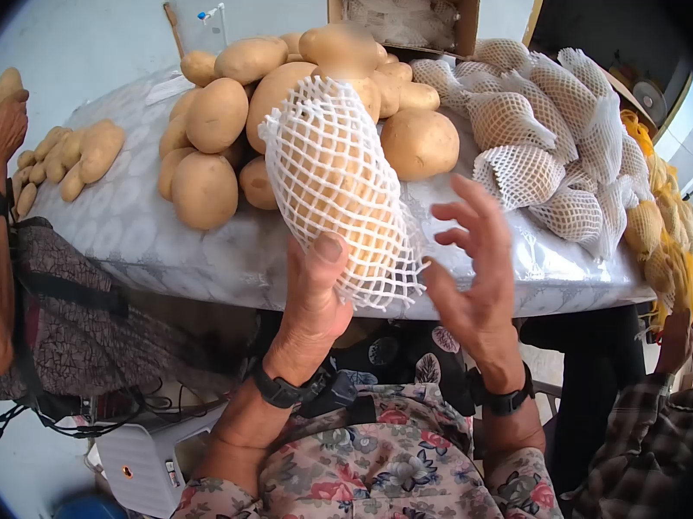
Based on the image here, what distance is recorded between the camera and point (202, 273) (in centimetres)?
29.5

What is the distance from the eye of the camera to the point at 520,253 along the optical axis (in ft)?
0.925

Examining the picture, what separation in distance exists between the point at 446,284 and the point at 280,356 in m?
0.144

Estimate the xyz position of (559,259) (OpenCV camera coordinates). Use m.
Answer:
(0.286, -0.002, 0.272)

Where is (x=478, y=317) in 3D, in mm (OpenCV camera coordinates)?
(97, 41, 175)

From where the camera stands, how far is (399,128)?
267mm

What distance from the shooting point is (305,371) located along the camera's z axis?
22.1 centimetres

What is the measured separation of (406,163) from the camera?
27.1 centimetres

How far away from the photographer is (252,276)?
0.289 m

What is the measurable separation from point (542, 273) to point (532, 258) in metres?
0.025

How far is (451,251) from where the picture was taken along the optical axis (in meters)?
0.283

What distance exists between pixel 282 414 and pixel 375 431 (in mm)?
108

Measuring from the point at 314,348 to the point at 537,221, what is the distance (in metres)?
0.334

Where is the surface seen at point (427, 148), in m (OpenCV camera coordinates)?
(0.089, -0.123, 0.266)

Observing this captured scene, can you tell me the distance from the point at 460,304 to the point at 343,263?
9.6 centimetres

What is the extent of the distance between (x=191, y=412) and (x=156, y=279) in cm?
51.7

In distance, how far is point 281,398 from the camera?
219 millimetres

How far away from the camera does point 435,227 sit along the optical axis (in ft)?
0.977
